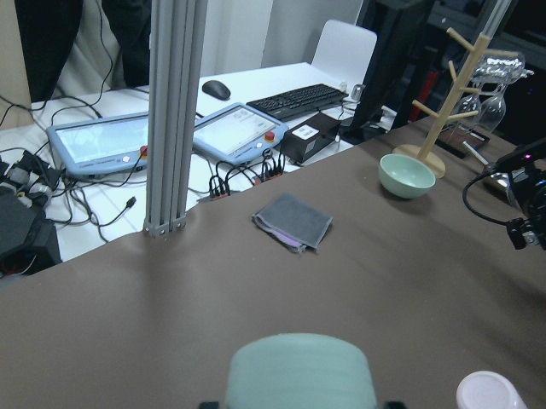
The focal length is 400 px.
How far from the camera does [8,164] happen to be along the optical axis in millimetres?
844

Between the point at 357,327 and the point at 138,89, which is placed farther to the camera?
the point at 138,89

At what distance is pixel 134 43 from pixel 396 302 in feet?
3.396

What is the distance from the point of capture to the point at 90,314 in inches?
21.38

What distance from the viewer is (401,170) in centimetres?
98.4

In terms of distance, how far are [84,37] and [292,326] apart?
3.451ft

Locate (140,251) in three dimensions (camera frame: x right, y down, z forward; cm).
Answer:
(-21.7, 7.3, 64.6)

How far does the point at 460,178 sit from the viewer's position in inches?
42.51

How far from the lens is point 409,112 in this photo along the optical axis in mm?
1273

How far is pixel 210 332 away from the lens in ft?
1.838

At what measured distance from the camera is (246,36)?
2.452 meters

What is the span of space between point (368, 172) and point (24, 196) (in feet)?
2.488

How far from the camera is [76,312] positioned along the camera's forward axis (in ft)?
1.774

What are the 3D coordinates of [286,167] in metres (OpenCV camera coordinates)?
(0.037, -0.113, 1.137)

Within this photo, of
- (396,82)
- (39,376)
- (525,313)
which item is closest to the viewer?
(39,376)

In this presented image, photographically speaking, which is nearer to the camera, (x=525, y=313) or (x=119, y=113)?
(x=525, y=313)

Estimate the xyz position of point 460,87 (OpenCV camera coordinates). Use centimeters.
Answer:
(44.6, -28.6, 94.6)

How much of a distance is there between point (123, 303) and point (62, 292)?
0.085 metres

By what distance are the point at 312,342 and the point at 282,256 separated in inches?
22.06

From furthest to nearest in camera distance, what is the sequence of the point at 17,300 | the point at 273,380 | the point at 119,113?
1. the point at 119,113
2. the point at 17,300
3. the point at 273,380

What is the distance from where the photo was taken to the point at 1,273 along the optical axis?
0.642 m

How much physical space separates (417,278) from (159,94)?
0.548m

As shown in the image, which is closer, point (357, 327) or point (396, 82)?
point (357, 327)
